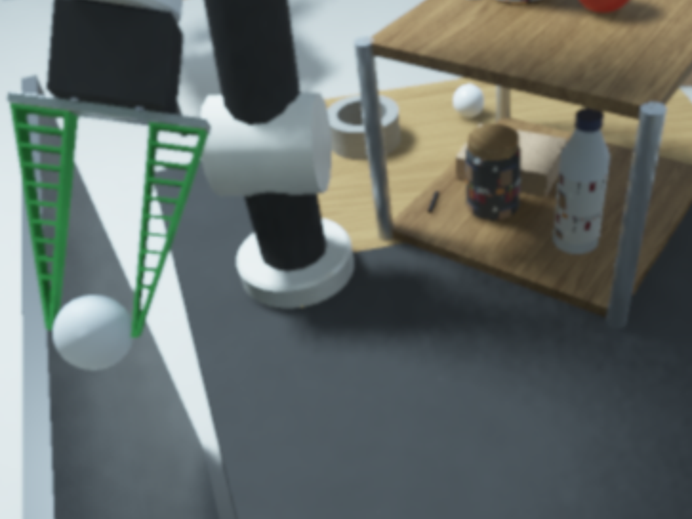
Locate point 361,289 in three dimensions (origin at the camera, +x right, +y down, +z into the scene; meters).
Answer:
(0.019, 0.036, 0.884)

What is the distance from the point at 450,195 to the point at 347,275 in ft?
0.64

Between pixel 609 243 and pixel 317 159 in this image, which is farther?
pixel 609 243

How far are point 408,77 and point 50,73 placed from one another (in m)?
2.38

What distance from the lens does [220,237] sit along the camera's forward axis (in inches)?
39.27

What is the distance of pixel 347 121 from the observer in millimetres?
1151

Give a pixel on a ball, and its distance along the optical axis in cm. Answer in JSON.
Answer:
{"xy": [92, 332], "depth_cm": 41.6}

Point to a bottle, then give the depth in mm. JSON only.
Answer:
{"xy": [582, 184], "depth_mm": 797}

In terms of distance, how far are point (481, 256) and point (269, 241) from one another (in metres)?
0.25

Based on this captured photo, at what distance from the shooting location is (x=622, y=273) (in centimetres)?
73.2

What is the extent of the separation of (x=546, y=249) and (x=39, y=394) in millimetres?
572

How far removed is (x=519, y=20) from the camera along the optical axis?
30.98 inches

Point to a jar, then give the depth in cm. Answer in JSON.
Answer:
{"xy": [492, 172], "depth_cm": 87.5}

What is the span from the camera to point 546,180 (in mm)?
933

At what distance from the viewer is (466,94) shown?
112.3 centimetres

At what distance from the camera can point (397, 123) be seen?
3.602ft

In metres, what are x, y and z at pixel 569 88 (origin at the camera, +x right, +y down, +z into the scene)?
(0.203, -0.155, 0.665)

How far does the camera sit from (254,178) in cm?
77.6
